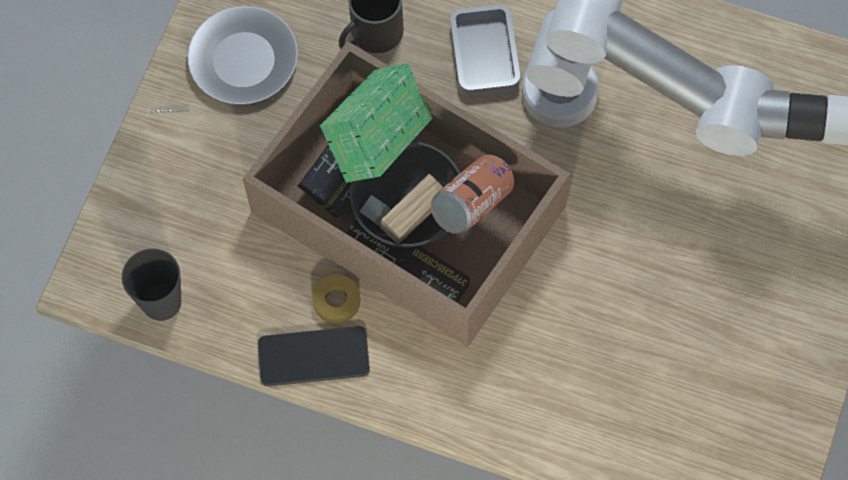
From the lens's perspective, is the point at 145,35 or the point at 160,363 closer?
the point at 160,363

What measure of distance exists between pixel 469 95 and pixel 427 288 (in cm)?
37.0

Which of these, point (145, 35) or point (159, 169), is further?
point (145, 35)

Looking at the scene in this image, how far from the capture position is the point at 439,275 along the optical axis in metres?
2.78

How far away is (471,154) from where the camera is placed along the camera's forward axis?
287.8cm

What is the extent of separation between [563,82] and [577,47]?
4.57 inches

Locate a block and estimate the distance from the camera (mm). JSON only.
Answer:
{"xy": [375, 210], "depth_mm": 2764}

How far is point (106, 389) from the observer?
3.44m

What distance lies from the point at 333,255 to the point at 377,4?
423 mm

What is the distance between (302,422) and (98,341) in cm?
39.6

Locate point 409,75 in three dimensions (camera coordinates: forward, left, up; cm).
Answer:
(278.8, 2.1, 23.4)

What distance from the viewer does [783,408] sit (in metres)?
2.74

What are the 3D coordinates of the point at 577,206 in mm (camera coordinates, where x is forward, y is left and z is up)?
(2860, -224, 49)

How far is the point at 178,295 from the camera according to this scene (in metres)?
2.75

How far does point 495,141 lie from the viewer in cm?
278.3

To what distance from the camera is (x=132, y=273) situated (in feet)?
9.03

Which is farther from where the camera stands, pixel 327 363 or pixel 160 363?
pixel 160 363

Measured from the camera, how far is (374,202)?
276.9 cm
